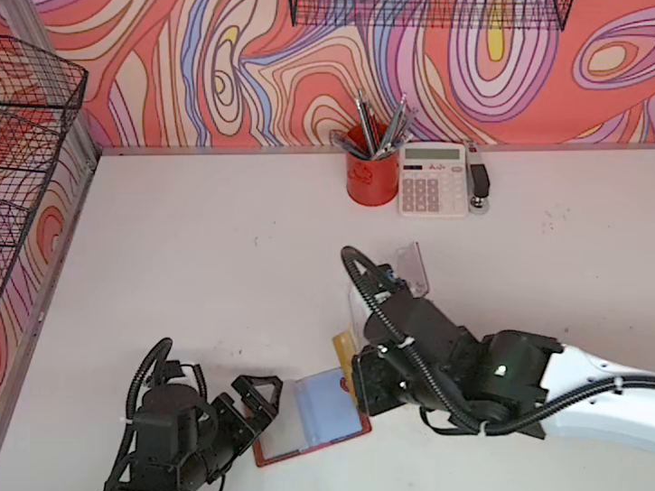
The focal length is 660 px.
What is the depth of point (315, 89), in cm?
118.4
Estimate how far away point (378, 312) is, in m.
0.61
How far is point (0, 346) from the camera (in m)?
0.99
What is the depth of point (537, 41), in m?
1.13
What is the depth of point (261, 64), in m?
1.14
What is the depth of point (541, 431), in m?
0.55
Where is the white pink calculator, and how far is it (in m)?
(433, 178), 1.176 m
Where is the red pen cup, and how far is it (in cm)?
(369, 182), 111.0 cm
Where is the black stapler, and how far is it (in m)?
(480, 182), 1.129 m
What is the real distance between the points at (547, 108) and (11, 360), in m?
0.99
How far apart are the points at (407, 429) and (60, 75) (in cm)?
66.1
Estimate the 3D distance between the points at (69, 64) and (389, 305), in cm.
56.1
